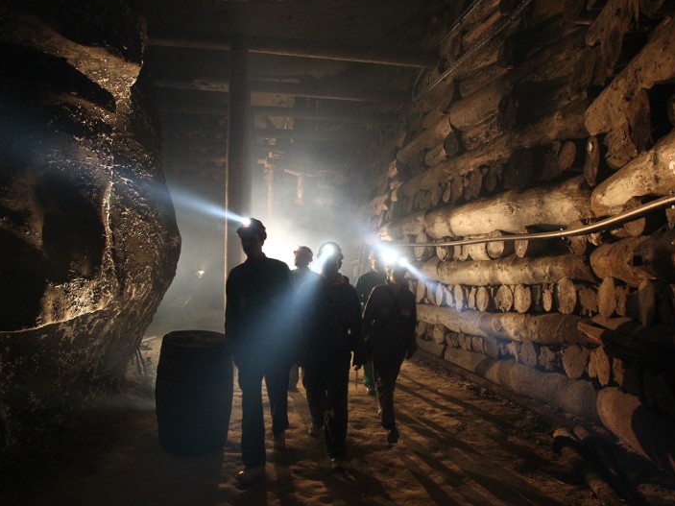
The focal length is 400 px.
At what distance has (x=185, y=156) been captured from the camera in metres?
15.9

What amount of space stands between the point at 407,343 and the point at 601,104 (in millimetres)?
3148

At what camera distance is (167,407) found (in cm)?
364

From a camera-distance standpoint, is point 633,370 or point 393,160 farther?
point 393,160

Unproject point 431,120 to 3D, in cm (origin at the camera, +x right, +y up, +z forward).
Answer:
(193, 274, 841)

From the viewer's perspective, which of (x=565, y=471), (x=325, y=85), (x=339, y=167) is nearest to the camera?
(x=565, y=471)

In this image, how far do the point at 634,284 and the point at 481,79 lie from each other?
173 inches

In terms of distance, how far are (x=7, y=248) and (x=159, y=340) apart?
7034mm

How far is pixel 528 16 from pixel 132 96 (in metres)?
5.52

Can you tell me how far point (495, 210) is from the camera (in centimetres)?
582

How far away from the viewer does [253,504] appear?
3.00m

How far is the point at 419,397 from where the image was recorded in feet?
19.0

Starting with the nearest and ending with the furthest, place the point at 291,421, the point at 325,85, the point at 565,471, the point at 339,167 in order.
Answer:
1. the point at 565,471
2. the point at 291,421
3. the point at 325,85
4. the point at 339,167

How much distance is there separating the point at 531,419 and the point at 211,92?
35.3ft

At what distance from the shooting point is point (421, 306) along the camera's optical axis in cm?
843

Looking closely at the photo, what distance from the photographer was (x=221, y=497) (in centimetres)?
306

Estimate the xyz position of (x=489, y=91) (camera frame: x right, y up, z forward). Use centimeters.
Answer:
(237, 254, 645)

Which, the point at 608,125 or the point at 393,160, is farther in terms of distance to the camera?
the point at 393,160

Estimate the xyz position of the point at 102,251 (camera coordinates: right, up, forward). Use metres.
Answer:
(-2.29, 0.02, 3.74)

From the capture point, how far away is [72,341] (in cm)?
383

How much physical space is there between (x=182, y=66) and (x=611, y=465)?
35.2 ft

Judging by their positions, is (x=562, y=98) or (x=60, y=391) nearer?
(x=60, y=391)

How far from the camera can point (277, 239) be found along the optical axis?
24.1 m
